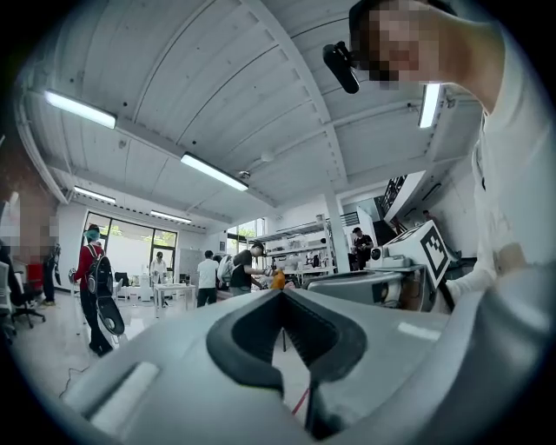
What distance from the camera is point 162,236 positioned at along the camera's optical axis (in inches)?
162.35

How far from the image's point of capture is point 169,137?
4.530ft

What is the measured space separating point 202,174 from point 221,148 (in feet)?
2.627

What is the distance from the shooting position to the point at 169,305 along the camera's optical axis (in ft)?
8.972

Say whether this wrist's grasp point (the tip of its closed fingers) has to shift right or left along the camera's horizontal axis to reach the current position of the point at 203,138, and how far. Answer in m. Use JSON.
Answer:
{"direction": "left", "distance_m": 1.109}

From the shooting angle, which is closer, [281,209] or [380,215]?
[281,209]

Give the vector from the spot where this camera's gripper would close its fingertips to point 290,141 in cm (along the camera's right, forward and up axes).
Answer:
(16.8, 171.0, 131.0)

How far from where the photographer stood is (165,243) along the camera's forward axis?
4150 millimetres

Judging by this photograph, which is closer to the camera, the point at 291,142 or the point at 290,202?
the point at 291,142

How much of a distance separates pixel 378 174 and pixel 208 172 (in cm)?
331.6

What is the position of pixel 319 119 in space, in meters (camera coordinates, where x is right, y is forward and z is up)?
(0.547, 1.477, 1.414)

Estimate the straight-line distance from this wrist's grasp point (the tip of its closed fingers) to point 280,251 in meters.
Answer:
2.757

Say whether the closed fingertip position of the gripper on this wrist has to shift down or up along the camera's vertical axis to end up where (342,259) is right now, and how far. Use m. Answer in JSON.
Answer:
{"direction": "down", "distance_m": 0.672}

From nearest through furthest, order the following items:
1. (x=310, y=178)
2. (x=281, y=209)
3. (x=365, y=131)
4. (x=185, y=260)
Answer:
(x=365, y=131)
(x=310, y=178)
(x=281, y=209)
(x=185, y=260)

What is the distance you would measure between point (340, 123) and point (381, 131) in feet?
2.611

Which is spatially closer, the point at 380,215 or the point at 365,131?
the point at 365,131

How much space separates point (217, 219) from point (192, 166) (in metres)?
2.758

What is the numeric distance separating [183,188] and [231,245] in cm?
352.7

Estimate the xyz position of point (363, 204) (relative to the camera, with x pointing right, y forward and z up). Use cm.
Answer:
(559.8, 779.0, 121.1)

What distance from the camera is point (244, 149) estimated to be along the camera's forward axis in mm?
1884

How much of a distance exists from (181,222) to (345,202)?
9131 mm

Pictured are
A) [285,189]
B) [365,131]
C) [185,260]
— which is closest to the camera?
[365,131]

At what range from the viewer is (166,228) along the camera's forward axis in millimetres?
4136

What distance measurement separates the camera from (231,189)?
291.3 centimetres

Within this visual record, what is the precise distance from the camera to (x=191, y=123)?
129.6cm

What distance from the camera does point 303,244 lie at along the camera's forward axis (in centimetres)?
268.2

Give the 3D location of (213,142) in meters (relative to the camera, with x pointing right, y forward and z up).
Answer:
(-0.985, 1.659, 1.211)
